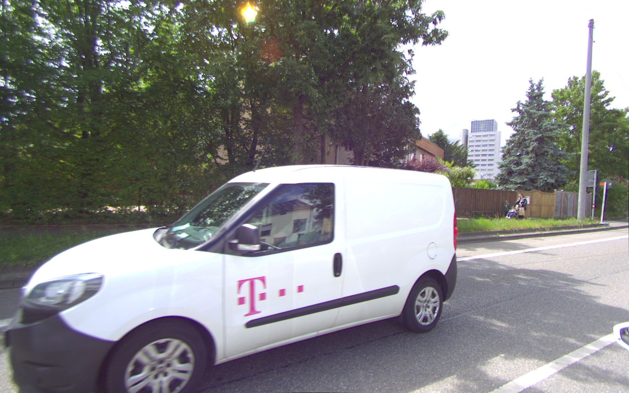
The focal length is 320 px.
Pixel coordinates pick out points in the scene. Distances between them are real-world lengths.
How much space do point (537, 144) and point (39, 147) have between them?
30.2 metres

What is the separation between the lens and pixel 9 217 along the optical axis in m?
8.74

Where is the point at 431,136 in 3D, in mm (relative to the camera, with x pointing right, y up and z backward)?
(14032, 7303, -39500)

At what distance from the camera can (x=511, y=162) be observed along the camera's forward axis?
2617 cm

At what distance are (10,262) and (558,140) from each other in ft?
113

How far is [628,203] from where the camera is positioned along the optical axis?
120ft

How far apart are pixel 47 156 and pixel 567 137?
113ft

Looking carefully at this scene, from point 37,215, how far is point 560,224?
21209 mm

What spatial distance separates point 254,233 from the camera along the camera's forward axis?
329cm

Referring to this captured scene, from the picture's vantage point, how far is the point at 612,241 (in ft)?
39.4

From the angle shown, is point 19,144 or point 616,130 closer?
point 19,144

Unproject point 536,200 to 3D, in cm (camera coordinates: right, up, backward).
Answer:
(1455, -12, -2137)

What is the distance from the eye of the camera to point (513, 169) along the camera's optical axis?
2763cm

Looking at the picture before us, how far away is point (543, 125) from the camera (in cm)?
2499

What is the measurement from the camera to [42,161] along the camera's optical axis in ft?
29.2

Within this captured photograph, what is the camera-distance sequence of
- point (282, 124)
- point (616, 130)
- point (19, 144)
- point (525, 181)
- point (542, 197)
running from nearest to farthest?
point (19, 144) < point (282, 124) < point (542, 197) < point (525, 181) < point (616, 130)

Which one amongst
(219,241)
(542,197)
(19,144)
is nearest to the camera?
(219,241)

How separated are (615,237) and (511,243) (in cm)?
630

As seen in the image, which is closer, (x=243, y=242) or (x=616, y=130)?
(x=243, y=242)

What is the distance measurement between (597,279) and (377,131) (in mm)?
8496

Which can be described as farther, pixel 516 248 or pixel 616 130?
pixel 616 130

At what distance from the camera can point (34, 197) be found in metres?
8.87

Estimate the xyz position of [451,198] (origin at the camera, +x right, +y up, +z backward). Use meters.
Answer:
(1.63, 0.00, -3.91)
